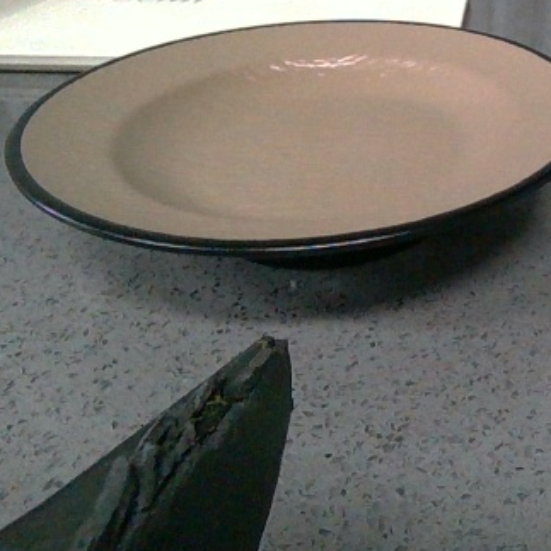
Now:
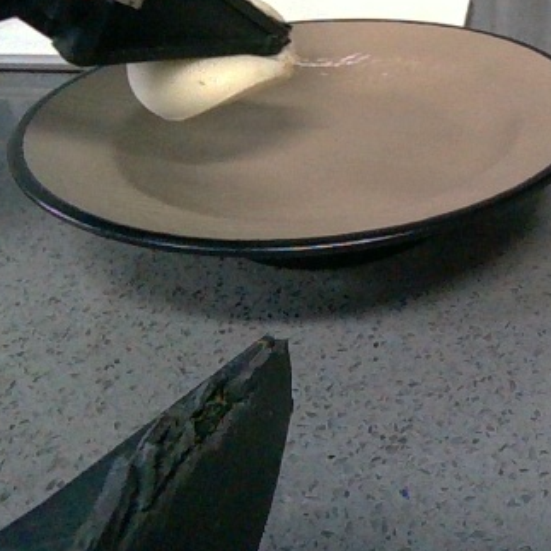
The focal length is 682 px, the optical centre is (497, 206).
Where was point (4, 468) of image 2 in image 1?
[2, 467]
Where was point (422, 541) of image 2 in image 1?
[418, 539]
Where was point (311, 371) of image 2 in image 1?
[308, 370]
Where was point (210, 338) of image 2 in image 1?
[208, 338]
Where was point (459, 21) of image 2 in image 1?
[456, 22]
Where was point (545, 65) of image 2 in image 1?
[541, 66]
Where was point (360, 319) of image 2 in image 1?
[357, 319]
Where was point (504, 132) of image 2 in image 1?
[500, 132]
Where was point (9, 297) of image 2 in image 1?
[6, 298]
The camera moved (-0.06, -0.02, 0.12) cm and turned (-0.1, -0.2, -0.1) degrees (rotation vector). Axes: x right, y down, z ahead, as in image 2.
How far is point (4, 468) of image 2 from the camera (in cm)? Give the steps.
Same point in image 1: (2, 467)
Lens distortion: too large to triangulate
Depth: about 18.0 cm
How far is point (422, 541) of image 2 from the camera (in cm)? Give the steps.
Same point in image 1: (418, 539)
Lens distortion: small
With the camera's turn undone = (418, 539) rotated by (0.1, 0.2, 0.1) degrees = (420, 537)
Parallax in y = 537 - 541 = -4 px, too small to triangulate
Depth: about 16.4 cm
